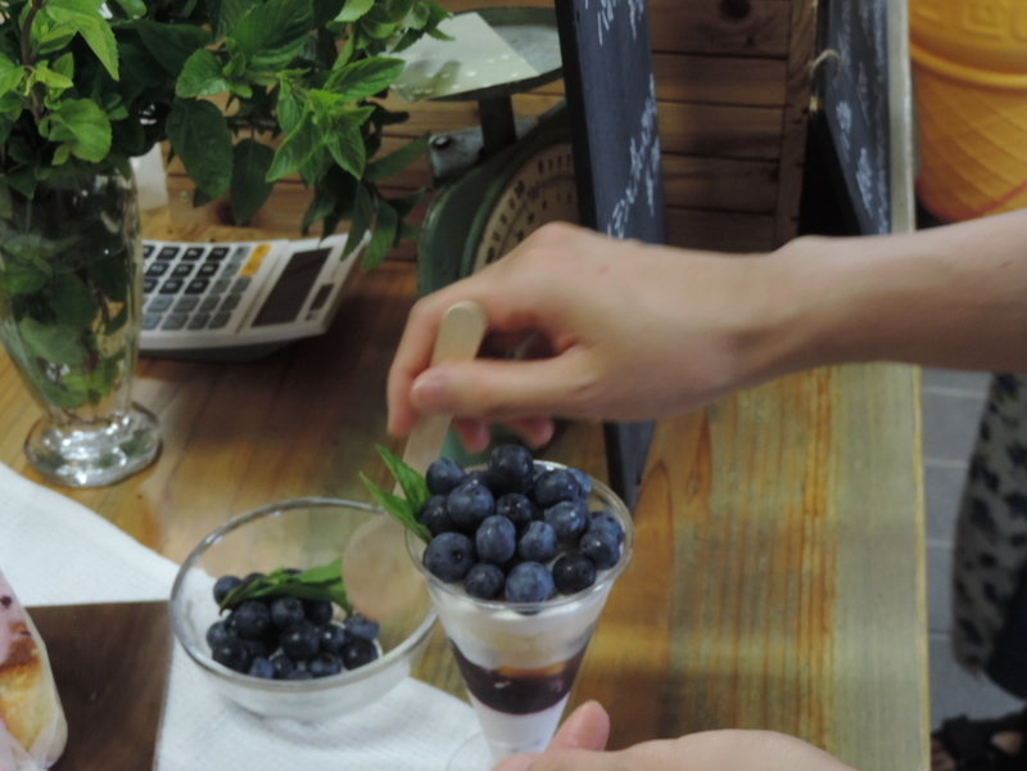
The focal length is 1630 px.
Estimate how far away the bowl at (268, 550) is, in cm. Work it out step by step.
Endpoints: (170, 616), (436, 616)
True span ≈ 11.6 cm
Span in pixels = 436 - 170 = 266 px
Depth = focal length * true span / span in pixels = 1630 * 11.6 / 266 = 71.1 cm
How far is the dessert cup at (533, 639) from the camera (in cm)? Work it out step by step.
Endpoints: (407, 535), (497, 760)
True span ≈ 9.0 cm
Span in pixels = sqrt((497 - 407)^2 + (760 - 535)^2) = 242 px
Depth = focal length * true span / span in pixels = 1630 * 9.0 / 242 = 60.6 cm
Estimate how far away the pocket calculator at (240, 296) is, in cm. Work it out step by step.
Endpoints: (142, 251), (367, 244)
True span ≈ 12.8 cm
Span in pixels = sqrt((367 - 142)^2 + (251 - 244)^2) = 225 px
Depth = focal length * true span / span in pixels = 1630 * 12.8 / 225 = 92.7 cm
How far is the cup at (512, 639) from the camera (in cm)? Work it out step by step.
Endpoints: (407, 535), (497, 760)
True span ≈ 9.0 cm
Span in pixels = sqrt((497 - 407)^2 + (760 - 535)^2) = 242 px
Depth = focal length * true span / span in pixels = 1630 * 9.0 / 242 = 60.6 cm
